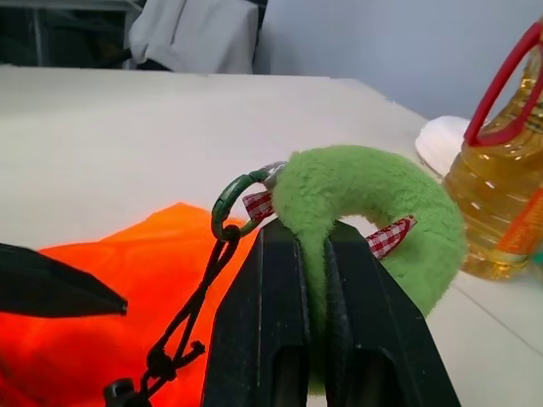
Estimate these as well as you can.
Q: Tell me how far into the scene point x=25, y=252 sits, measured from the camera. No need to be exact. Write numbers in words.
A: thirteen centimetres
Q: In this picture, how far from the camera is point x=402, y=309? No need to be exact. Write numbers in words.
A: seven centimetres
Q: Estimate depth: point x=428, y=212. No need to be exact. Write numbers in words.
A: ten centimetres
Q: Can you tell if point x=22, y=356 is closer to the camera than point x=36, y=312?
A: no
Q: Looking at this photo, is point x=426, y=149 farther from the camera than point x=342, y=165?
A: yes
